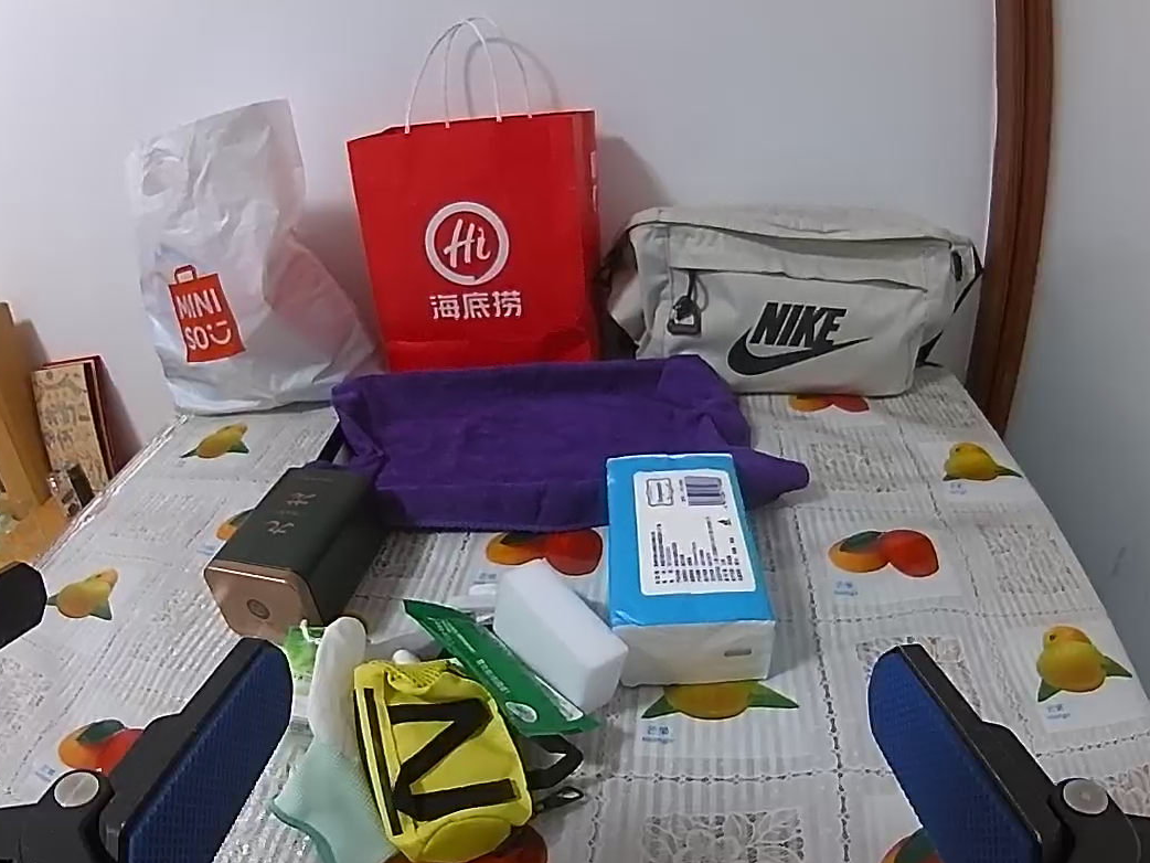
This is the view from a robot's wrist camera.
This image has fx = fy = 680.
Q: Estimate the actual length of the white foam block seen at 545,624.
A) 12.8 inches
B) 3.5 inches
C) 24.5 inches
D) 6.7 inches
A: B) 3.5 inches
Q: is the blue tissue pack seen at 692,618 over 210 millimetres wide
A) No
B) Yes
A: A) No
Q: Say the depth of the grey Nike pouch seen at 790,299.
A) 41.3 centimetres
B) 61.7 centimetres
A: B) 61.7 centimetres
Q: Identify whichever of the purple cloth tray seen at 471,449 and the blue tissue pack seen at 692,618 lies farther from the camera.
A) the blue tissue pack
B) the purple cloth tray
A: B) the purple cloth tray
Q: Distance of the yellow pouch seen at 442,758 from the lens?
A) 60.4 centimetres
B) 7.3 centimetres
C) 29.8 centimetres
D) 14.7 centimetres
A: C) 29.8 centimetres
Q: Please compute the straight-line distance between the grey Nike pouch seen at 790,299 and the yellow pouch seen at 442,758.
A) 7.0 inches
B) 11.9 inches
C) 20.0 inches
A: C) 20.0 inches
